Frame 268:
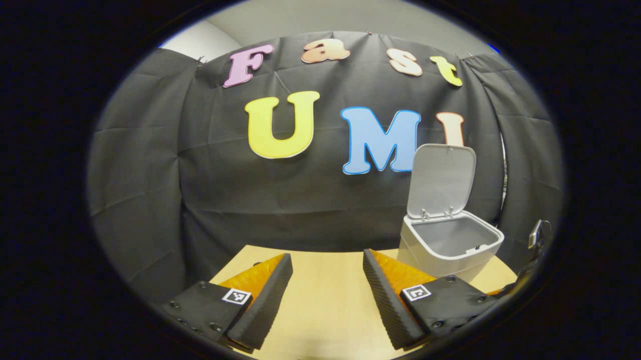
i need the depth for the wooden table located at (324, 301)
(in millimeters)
About 364 mm
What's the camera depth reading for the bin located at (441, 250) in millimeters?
About 370 mm
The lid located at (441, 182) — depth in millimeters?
About 323 mm
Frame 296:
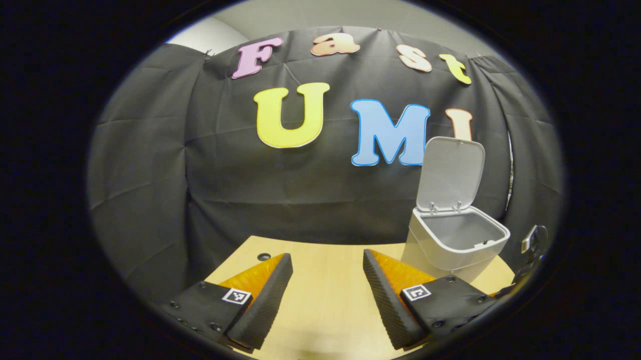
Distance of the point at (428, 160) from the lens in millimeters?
About 317 mm
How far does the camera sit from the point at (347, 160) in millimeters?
About 668 mm
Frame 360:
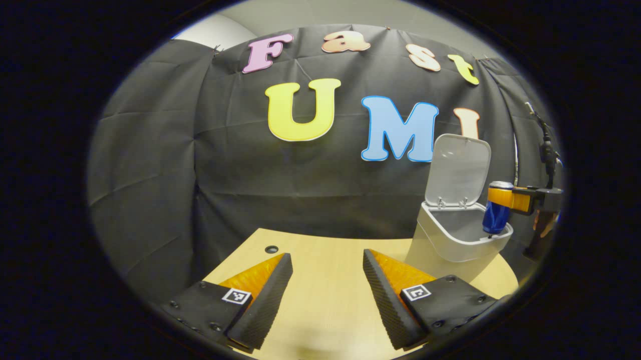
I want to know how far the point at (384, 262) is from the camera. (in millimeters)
About 106 mm
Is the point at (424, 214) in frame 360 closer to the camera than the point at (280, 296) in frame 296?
No
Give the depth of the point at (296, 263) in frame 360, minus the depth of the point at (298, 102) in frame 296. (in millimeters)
-130 mm
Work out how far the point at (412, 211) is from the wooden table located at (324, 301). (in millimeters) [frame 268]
About 390 mm
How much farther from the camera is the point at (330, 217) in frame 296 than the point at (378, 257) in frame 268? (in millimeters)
623 mm
